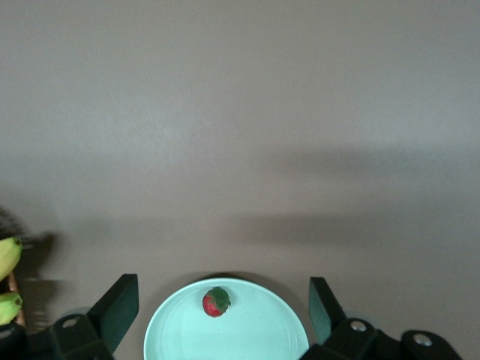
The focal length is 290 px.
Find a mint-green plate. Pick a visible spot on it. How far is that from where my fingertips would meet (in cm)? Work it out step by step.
Where the fingertips would meet: at (224, 293), depth ≈ 16.4 cm
Mint-green plate: at (259, 328), depth ≈ 36.2 cm
Forward = object depth - fingertip depth = 36.2 - 16.4 = 19.8 cm
Right of the fingertips ≈ 3.1 cm
Down from the fingertips ≈ 11.9 cm
Straight-line distance = sqrt(forward^2 + right^2 + down^2) = sqrt(19.8^2 + 3.1^2 + 11.9^2) = 23.3 cm
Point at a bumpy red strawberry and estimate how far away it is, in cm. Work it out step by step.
Location: (215, 301)
Opposite edges: (206, 312), (226, 292)
Size in pixels = sqrt((226 - 206)^2 + (312 - 292)^2) = 28 px
Actual size ≈ 3.2 cm
Distance from the camera = focal length * actual size / size in pixels = 290 * 3.2 / 28 = 33.1 cm
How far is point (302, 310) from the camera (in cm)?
36.1
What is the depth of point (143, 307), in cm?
36.9
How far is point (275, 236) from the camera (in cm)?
35.0
